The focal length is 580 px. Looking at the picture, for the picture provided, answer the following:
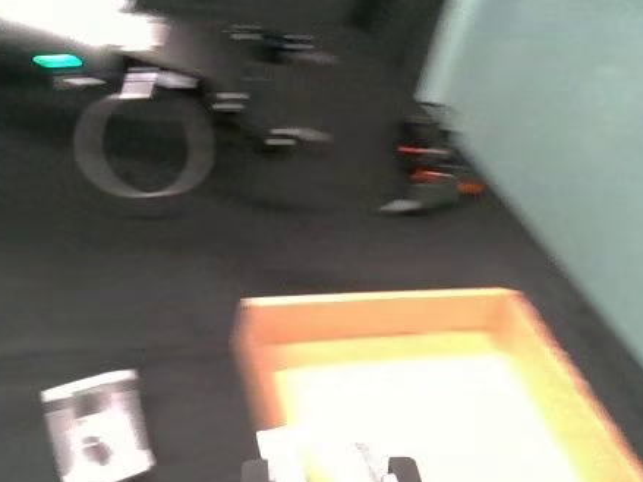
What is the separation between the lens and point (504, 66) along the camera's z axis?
3.304ft

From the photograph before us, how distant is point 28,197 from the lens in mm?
411

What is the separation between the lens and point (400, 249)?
49.3 centimetres

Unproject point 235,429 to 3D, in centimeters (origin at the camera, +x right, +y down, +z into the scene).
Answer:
(-4.9, 10.7, 31.8)

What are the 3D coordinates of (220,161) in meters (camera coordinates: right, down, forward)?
(-0.090, -0.070, 0.514)

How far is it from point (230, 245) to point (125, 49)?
0.504 ft

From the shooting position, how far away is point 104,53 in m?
0.372

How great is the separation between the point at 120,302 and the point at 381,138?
14.31 inches

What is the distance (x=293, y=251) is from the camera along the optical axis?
1.481 ft

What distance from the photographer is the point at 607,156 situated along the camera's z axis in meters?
0.822

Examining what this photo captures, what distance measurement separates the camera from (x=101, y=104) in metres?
0.529

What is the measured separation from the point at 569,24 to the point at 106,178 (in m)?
0.735

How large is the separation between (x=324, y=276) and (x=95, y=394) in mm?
205

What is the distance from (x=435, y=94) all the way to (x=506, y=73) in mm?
192

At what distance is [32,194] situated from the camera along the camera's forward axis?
16.36 inches

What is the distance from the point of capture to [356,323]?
38.7 centimetres

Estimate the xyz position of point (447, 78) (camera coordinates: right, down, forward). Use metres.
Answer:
(0.241, -0.312, 1.149)

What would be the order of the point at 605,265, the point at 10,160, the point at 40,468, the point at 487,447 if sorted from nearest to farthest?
the point at 40,468
the point at 487,447
the point at 10,160
the point at 605,265

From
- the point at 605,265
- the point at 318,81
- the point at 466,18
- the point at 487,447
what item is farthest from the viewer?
the point at 466,18

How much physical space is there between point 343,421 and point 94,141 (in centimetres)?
31.6

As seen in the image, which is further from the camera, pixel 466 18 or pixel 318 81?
pixel 466 18

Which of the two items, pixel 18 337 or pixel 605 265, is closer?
pixel 18 337

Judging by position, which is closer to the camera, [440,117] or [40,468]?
[40,468]
